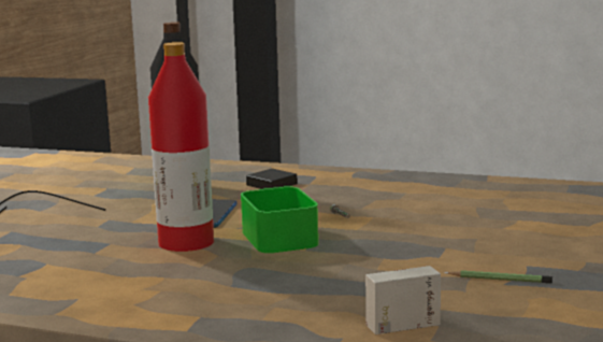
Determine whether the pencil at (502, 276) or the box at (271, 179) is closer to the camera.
The pencil.

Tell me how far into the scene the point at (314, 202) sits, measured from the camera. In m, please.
Around 1.48 m.

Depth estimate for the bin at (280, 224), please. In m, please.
Around 1.45 m.

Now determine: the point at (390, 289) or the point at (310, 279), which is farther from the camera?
The point at (310, 279).

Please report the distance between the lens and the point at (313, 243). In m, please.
Around 1.47 m.

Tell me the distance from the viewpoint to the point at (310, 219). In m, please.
Around 1.46 m.

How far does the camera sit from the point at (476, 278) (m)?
Around 1.33 m.

